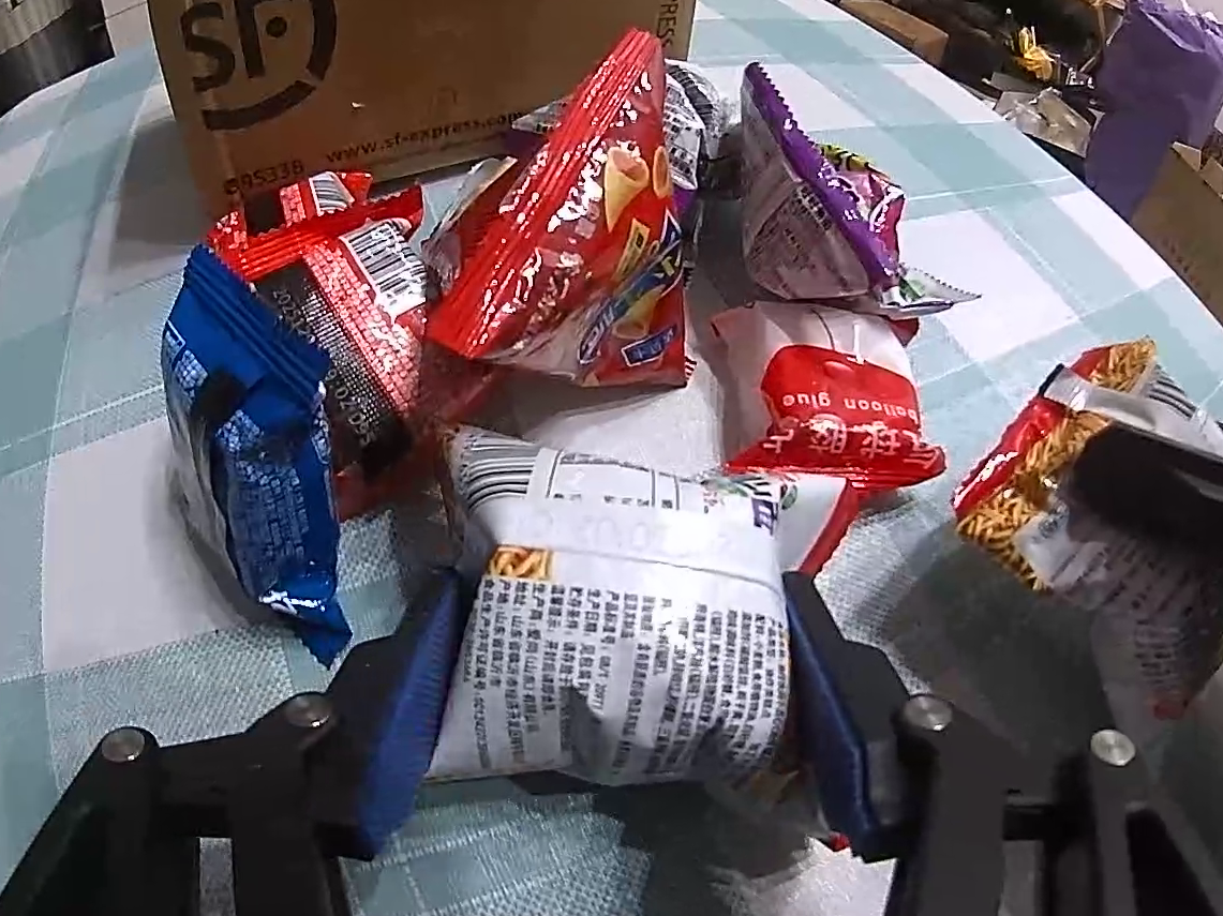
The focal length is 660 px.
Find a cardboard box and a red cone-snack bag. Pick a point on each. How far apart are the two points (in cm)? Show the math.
Cardboard box: pixel (376, 28), depth ~ 18.2 cm
Red cone-snack bag: pixel (561, 265), depth ~ 11.8 cm
Offset across the image ~ 12.2 cm
Depth offset = 18.2 - 11.8 = 6.4 cm
Distance = sqrt(offset across the image**2 + depth offset**2) = sqrt(12.2**2 + 6.4**2) = 13.8 cm
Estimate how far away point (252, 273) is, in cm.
14.4
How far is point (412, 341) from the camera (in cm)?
14.9
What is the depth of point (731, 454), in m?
0.18
